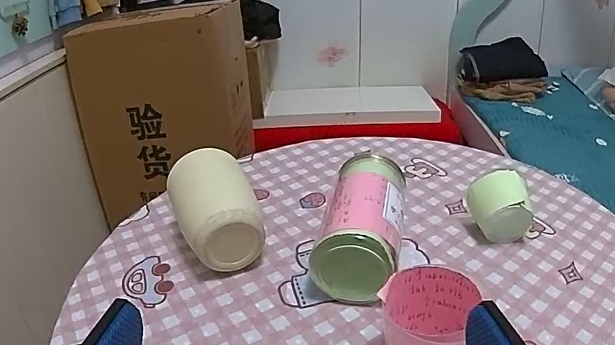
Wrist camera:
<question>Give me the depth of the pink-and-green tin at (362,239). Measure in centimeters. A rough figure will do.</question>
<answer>31cm.</answer>
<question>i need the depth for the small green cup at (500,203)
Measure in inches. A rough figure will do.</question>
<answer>14in.</answer>
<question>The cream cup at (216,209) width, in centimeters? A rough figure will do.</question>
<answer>7cm.</answer>
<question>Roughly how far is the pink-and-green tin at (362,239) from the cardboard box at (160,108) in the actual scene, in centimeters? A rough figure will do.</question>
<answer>92cm.</answer>
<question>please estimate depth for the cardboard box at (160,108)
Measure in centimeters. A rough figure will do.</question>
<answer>110cm.</answer>
